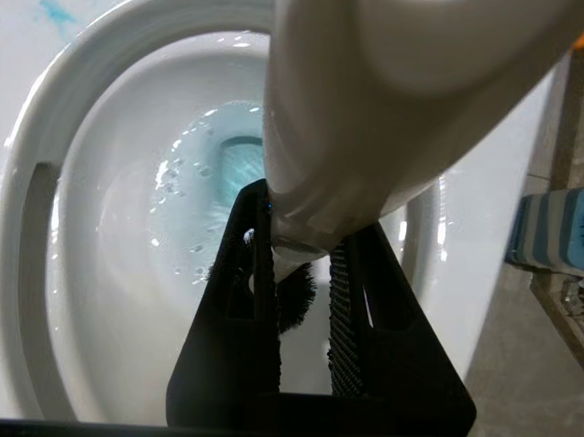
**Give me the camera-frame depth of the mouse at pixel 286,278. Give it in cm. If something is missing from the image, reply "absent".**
absent

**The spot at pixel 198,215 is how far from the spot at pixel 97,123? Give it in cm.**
The distance is about 14.1 cm.

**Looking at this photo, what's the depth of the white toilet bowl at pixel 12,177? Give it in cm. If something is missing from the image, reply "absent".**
Maybe 27.0 cm.

